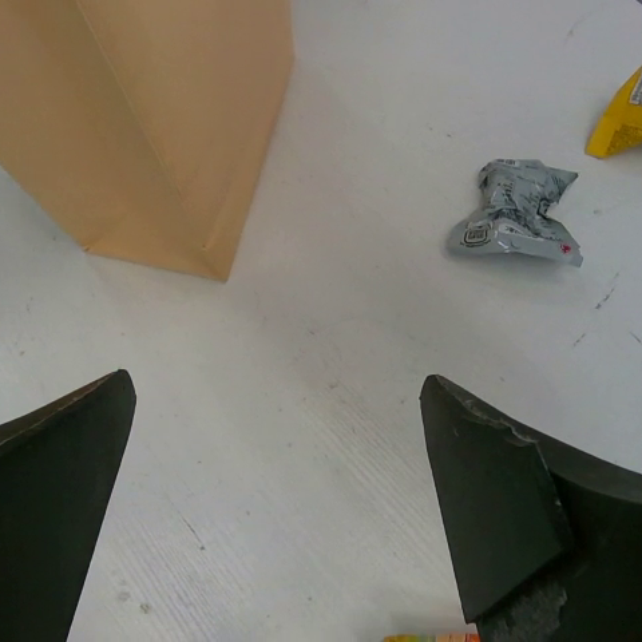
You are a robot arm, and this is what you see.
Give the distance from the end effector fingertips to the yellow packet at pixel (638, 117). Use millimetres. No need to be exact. 370 mm
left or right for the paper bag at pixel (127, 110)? left
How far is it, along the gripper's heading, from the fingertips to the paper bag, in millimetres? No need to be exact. 122 mm
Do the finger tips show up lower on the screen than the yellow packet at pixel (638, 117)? yes
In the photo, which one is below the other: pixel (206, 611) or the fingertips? pixel (206, 611)
